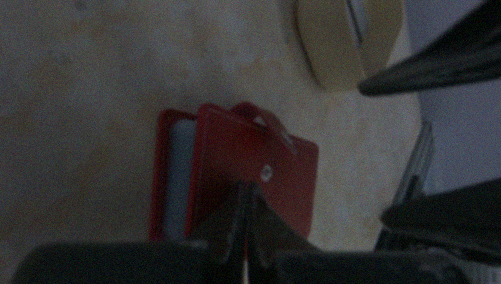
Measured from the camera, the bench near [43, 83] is 0.108 m away.
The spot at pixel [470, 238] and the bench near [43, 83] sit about 0.171 m from each other.
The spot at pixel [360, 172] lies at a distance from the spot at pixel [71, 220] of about 0.305 m.
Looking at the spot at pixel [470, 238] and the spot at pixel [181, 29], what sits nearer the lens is the spot at pixel [470, 238].
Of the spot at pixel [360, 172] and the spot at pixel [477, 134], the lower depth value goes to the spot at pixel [360, 172].
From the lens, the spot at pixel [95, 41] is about 0.124 m away.
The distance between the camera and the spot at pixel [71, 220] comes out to 0.113 m.
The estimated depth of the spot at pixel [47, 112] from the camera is 0.109 m.
